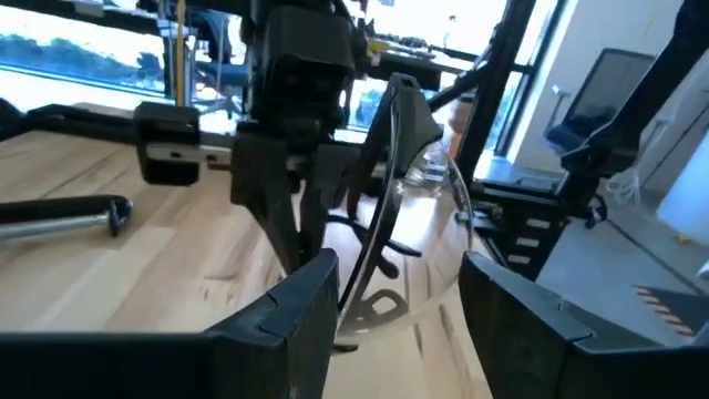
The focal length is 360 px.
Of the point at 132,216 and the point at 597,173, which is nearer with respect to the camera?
the point at 132,216

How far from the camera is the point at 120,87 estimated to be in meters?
3.127

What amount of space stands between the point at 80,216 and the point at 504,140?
3.297 meters

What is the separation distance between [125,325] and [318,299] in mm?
295

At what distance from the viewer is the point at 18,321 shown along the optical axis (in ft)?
0.911

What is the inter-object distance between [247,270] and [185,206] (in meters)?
0.152

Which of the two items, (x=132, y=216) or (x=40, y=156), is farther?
(x=40, y=156)

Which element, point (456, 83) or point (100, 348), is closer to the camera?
point (100, 348)

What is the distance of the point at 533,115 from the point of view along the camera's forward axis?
2.861m

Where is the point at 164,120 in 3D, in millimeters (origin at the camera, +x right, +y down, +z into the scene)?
(-107, -46, 197)

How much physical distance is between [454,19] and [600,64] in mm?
1209

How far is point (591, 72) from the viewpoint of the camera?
2433 millimetres

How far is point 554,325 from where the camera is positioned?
6.1 centimetres

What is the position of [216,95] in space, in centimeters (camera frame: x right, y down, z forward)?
(-107.1, -81.4, 271.2)

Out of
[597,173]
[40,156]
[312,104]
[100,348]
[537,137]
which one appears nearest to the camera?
[100,348]

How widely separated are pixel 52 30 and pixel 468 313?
4.021 meters

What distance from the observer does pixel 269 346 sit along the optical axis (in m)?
0.054

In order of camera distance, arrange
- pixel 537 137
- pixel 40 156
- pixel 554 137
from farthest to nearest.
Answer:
pixel 537 137 → pixel 554 137 → pixel 40 156

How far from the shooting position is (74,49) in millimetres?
2967

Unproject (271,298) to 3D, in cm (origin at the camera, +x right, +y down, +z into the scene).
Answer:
(-1.7, 1.9, 7.3)

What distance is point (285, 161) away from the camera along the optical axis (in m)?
0.211

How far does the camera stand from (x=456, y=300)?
1.321 feet

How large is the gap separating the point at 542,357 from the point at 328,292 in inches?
1.85
